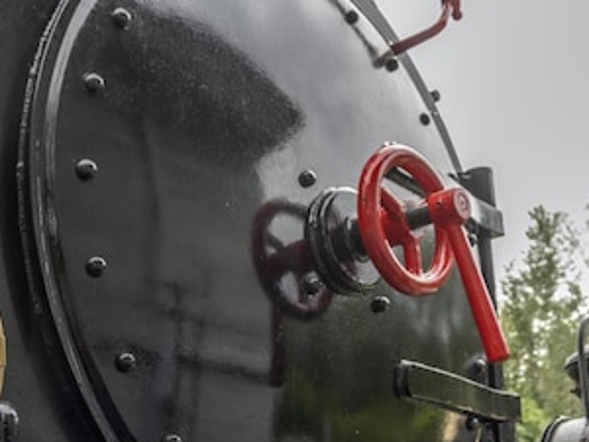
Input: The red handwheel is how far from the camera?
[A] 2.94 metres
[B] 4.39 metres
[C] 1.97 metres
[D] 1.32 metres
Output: C
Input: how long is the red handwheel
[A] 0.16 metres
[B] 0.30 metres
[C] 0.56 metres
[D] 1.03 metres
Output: B
